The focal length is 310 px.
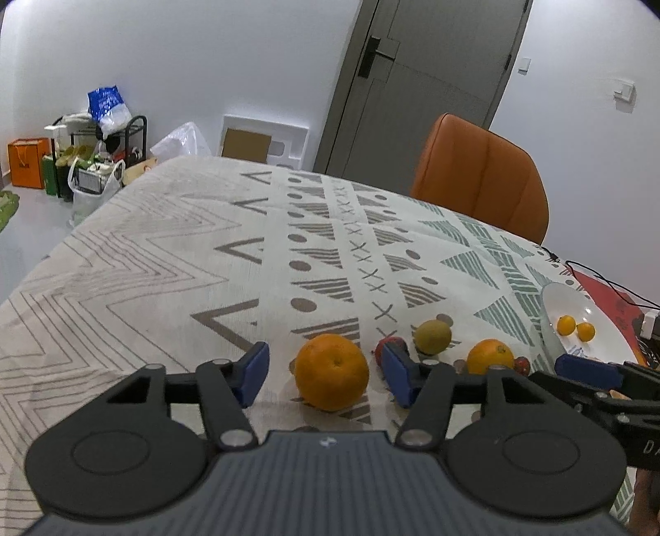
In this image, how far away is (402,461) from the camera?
51 mm

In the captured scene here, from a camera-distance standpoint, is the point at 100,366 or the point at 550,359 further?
the point at 550,359

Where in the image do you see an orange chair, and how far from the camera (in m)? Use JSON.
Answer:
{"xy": [480, 181], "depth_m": 0.721}

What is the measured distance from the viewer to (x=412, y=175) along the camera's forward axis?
64.72 inches

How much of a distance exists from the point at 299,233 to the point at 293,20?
145.5cm

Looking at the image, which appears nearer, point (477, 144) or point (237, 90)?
point (477, 144)

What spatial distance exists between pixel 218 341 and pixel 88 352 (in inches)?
3.42

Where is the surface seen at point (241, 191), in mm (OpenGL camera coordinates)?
(-101, 98, -341)

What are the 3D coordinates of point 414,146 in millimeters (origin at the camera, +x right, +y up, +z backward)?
(483, 709, -1544)

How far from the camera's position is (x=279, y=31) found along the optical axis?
44.90 inches

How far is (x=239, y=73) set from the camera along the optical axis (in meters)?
1.267

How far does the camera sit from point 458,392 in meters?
0.089

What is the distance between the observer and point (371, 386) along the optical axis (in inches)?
7.38

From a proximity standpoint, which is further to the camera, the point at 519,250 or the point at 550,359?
the point at 519,250

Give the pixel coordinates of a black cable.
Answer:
(606,280)

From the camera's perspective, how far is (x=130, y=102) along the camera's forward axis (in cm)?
126.6

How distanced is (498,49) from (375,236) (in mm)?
1709

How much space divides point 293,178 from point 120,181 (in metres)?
1.319

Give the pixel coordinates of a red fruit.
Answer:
(378, 351)

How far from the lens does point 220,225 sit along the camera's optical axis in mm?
278

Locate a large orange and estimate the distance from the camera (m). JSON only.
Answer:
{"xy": [332, 371], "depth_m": 0.152}
